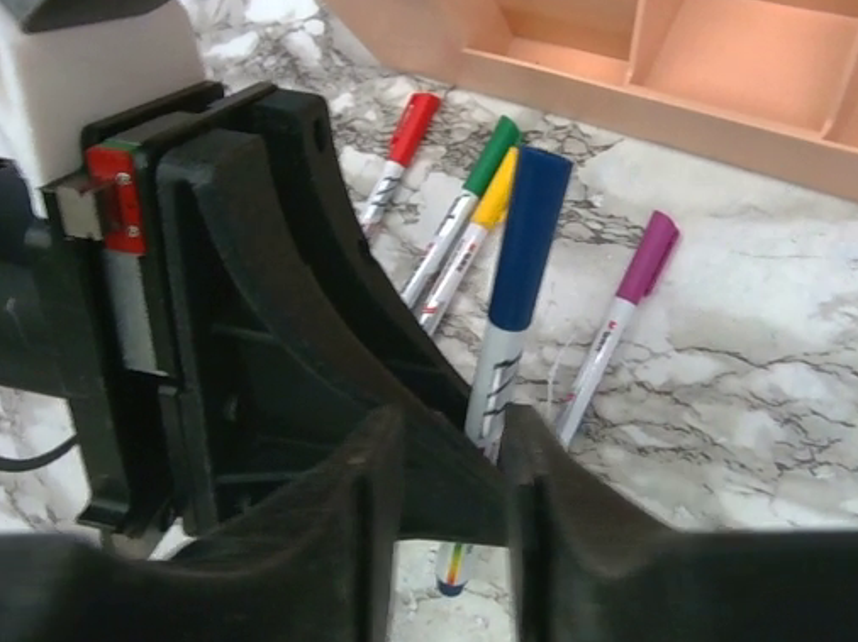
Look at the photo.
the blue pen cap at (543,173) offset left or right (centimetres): 1.9 right
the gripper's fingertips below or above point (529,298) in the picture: below
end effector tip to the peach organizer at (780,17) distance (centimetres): 23.1
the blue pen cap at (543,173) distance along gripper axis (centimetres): 2.8
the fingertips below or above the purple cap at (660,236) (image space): below
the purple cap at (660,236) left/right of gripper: right
